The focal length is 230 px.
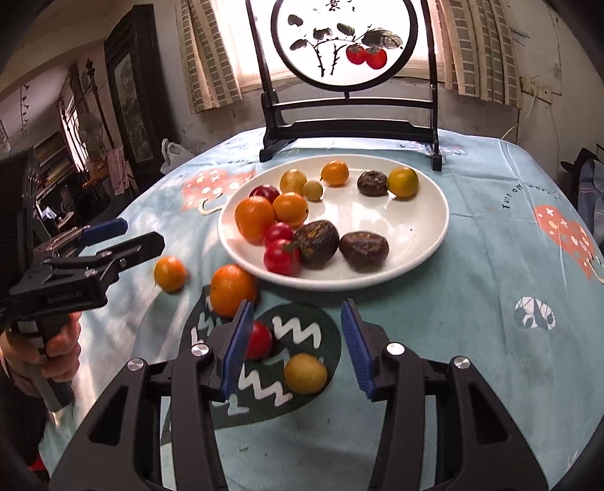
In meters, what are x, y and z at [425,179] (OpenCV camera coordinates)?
(0.158, -0.084, 0.251)

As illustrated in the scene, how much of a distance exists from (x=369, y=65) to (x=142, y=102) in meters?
1.511

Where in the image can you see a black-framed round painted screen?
(347,41)

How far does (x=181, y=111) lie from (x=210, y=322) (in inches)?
64.40

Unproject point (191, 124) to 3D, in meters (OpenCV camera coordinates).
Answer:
(-0.738, -0.838, 1.306)

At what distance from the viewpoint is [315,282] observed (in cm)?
15.9

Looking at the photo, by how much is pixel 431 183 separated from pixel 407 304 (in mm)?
158

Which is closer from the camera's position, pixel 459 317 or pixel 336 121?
pixel 459 317

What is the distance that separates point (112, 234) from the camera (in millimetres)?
186

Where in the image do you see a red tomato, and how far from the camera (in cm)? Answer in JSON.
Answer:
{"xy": [260, 340], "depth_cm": 15.1}

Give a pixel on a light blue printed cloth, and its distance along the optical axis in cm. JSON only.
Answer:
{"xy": [490, 302], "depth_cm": 14.3}

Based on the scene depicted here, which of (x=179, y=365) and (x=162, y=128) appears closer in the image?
(x=179, y=365)

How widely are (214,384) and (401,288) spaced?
6.60 inches

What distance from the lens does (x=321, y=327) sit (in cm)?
17.0

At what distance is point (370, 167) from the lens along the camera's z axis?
31.8cm

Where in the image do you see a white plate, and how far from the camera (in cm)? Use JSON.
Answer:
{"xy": [415, 226], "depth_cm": 22.6}

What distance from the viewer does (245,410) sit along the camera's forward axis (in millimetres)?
130

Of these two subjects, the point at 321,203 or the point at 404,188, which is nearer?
the point at 404,188

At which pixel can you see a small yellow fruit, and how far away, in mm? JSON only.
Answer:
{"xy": [305, 372], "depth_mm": 128}

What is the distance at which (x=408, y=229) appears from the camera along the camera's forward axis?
0.226m

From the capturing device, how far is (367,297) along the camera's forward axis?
7.26 inches

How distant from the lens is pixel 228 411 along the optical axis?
0.424 ft
